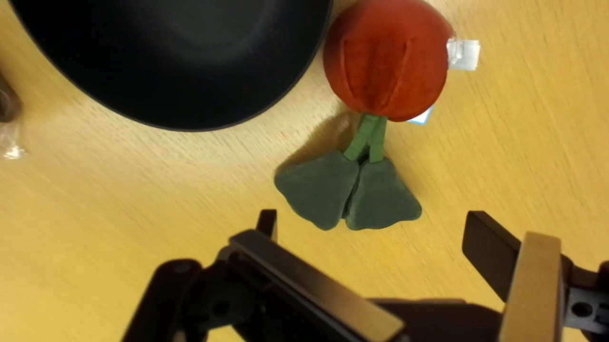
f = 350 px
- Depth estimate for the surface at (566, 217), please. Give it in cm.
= 33.6
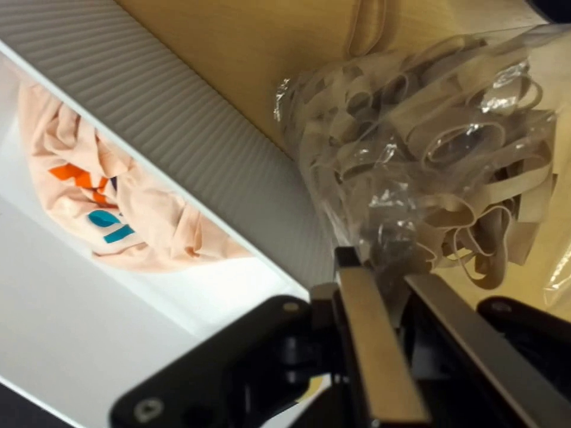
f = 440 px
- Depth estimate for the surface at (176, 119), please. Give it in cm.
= 30.5
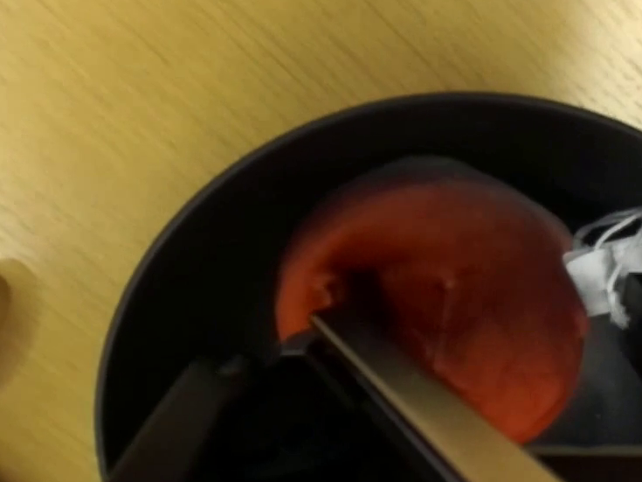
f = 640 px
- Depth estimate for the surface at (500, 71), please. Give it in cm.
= 18.2
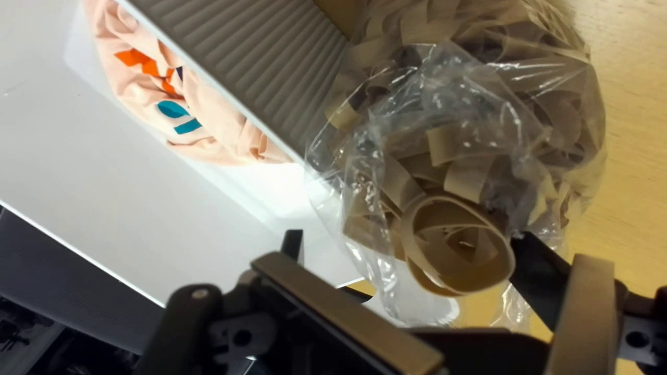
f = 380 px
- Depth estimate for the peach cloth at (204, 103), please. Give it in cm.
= 34.1
